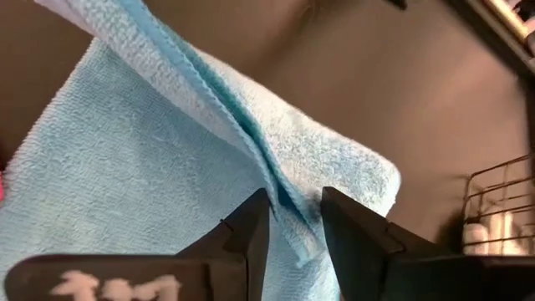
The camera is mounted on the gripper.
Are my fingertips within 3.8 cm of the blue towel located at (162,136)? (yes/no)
no
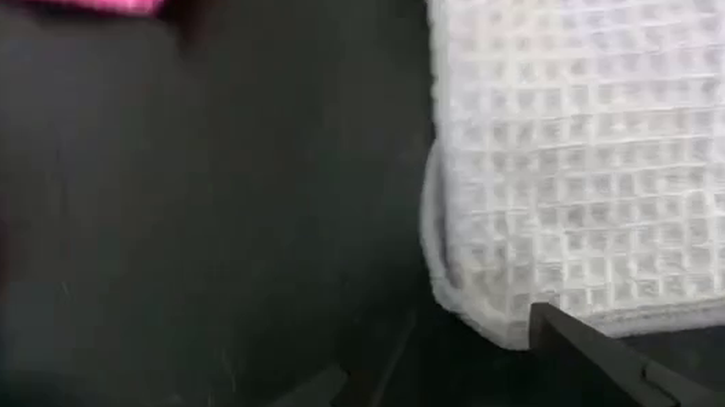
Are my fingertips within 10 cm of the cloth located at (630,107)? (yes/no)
yes
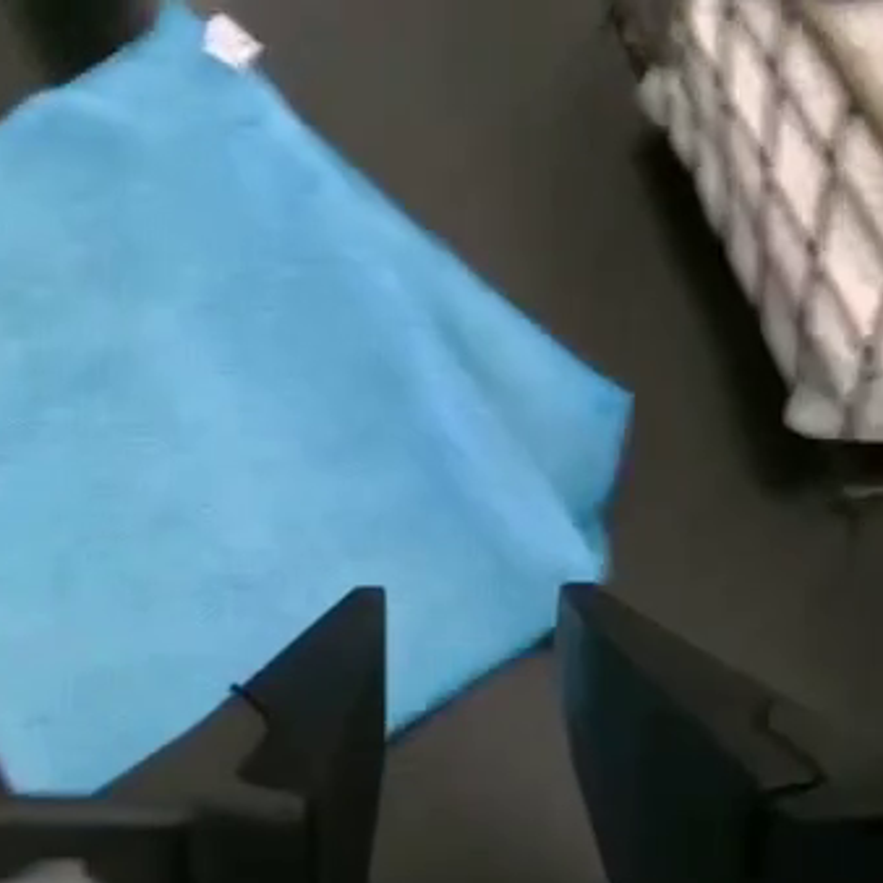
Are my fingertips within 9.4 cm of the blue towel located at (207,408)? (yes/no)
no
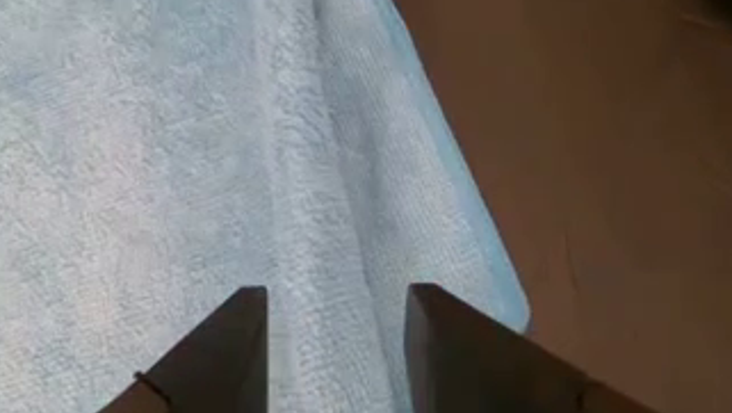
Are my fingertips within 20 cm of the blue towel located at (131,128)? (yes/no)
yes
